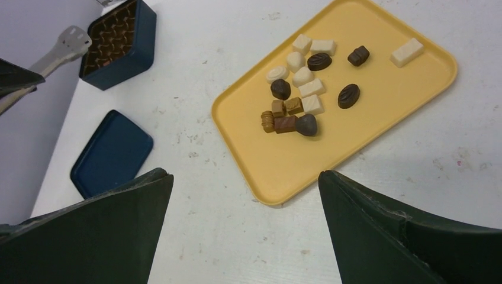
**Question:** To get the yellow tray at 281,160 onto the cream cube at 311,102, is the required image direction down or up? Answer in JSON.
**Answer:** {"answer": "up"}

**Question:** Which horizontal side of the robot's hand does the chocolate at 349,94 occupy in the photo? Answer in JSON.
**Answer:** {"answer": "right"}

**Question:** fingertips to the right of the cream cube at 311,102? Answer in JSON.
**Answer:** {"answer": false}

